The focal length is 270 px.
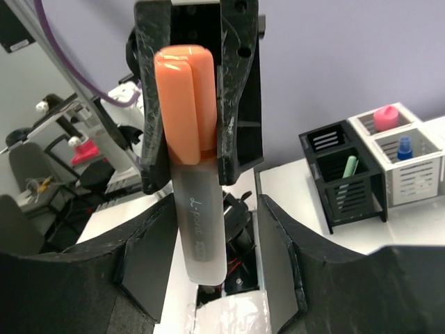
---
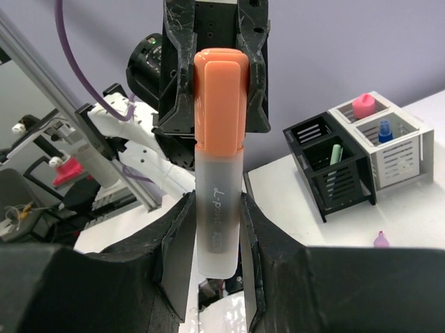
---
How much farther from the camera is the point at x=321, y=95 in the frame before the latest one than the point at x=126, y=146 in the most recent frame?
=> 197mm
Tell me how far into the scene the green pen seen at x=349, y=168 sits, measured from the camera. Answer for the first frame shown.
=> 513mm
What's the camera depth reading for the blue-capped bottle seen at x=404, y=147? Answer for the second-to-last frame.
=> 449mm
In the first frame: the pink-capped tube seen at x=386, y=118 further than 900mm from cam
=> nope
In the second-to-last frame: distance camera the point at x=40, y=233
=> 1747mm
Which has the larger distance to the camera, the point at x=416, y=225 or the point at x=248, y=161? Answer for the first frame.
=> the point at x=416, y=225
